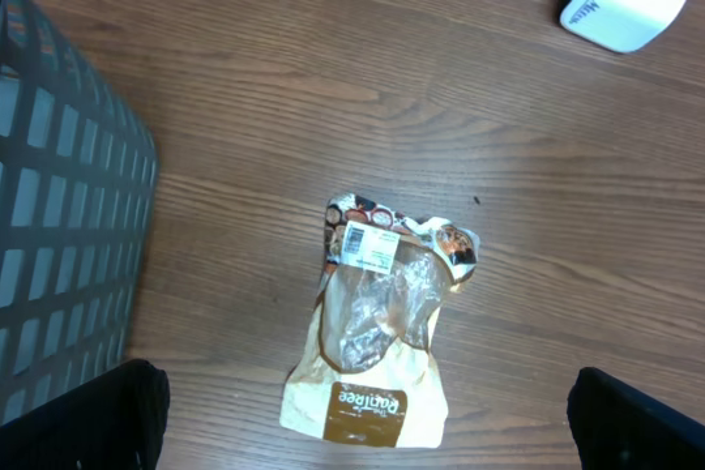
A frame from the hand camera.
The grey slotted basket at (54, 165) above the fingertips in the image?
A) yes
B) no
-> A)
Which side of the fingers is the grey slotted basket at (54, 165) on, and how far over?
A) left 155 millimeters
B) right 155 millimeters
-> A)
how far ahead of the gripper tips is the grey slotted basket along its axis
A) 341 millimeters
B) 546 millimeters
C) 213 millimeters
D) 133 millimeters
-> D)
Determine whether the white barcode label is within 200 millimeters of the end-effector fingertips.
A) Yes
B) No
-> B)
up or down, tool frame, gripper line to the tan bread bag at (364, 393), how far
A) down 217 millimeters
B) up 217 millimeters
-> A)
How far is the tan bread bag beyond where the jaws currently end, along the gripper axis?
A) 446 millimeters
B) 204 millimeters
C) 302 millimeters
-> B)
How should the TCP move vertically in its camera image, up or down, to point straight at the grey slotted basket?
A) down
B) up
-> B)
